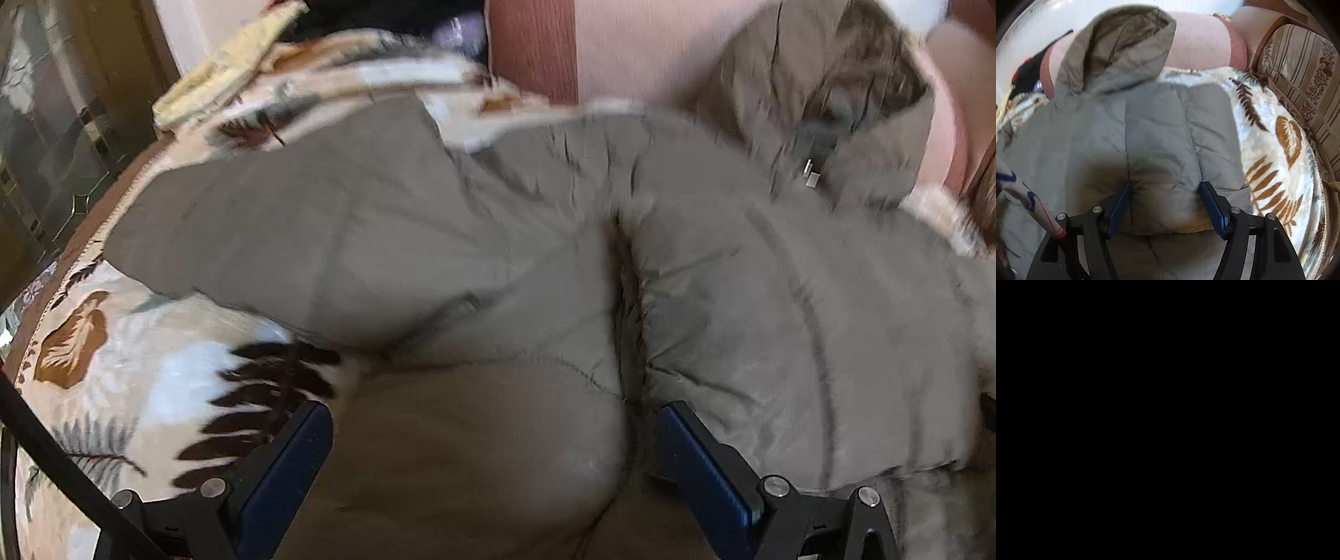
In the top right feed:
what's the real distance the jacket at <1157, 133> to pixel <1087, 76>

30.9 cm

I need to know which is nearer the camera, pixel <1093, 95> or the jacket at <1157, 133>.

the jacket at <1157, 133>

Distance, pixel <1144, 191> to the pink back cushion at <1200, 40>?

42.1 cm

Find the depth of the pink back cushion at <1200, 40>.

28.9 cm

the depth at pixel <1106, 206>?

7.5 cm

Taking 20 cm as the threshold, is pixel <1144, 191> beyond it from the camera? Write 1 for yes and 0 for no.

0

